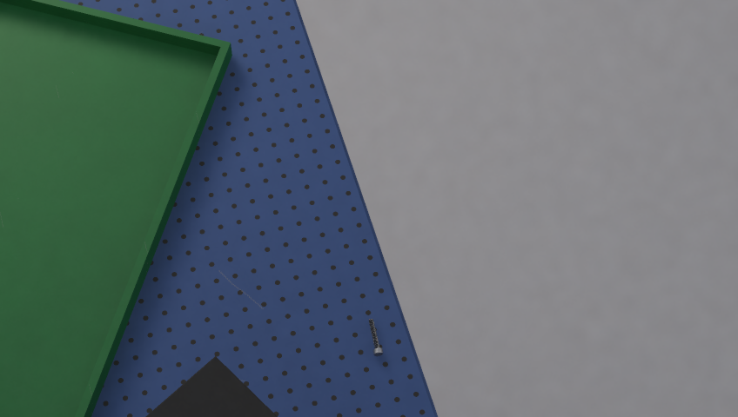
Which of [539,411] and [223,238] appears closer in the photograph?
[223,238]

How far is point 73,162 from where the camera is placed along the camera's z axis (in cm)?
109.5

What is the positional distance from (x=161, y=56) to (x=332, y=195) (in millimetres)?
147

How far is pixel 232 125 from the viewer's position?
43.73 inches

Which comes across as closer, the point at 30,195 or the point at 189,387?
the point at 189,387

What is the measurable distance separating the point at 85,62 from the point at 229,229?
0.15m

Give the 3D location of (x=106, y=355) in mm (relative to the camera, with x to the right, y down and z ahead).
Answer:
(-150, 84, 1022)

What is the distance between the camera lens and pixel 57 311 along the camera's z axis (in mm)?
1048

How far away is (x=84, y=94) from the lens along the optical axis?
3.667 feet

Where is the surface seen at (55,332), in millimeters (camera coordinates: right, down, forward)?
(-182, 72, 1041)

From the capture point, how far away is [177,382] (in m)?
1.03

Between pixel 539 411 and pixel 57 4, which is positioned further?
pixel 539 411

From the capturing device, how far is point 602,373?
1.86 metres

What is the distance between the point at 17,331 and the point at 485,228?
96.1 centimetres

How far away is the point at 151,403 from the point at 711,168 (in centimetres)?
109.0

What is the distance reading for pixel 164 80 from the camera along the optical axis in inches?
44.20

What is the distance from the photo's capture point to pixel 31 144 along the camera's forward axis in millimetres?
1101
